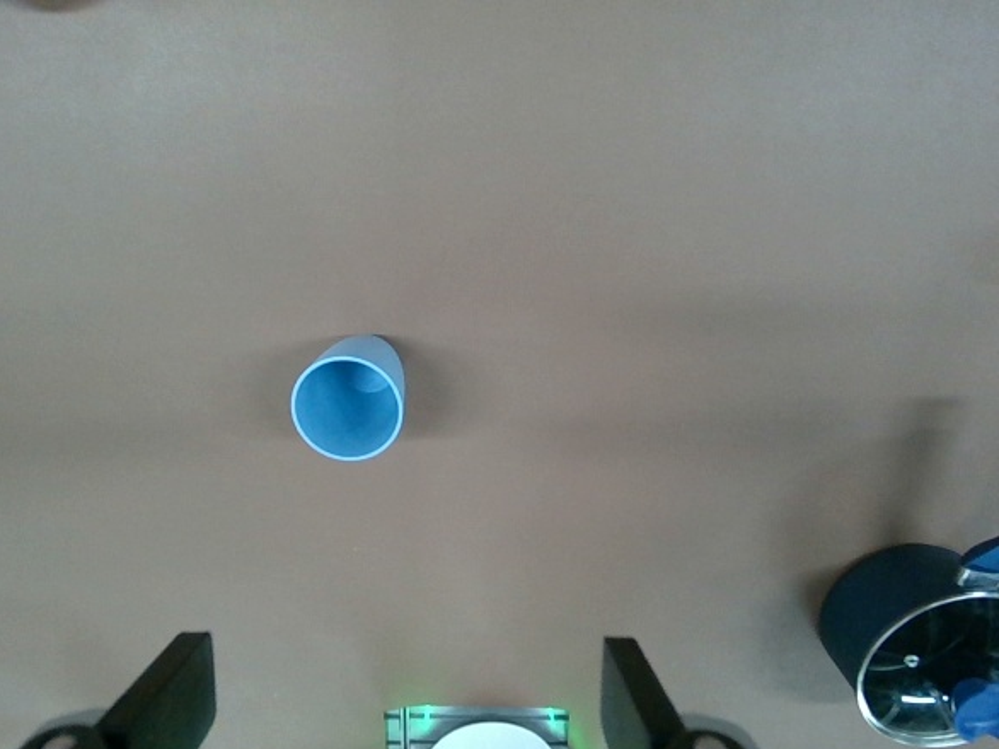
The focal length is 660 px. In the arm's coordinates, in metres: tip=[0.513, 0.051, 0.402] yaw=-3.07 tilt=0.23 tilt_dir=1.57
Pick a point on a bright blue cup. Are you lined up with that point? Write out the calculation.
Bright blue cup: at (348, 393)
Spot straight below the gripper: (447, 317)
Offset right in the image: about -0.081 m
Offset up in the image: about -0.057 m
Image right, in the arm's axes = (cos(yaw), sin(yaw)) = (cos(-3.07), sin(-3.07)) = (-0.997, -0.072)
Image up, in the arm's axes = (-sin(yaw), cos(yaw)) = (0.072, -0.997)
Move = offset right * image right + offset up * image up = -0.081 * (-0.997, -0.072) + (-0.057) * (0.072, -0.997) = (0.077, 0.063) m
New position = tip + move = (0.513, 0.051) + (0.077, 0.063) = (0.590, 0.114) m
Distance to move = sqrt(0.077^2 + 0.063^2) = 0.099 m
Lined up (within 0.02 m)? 0.099 >= 0.02, so no
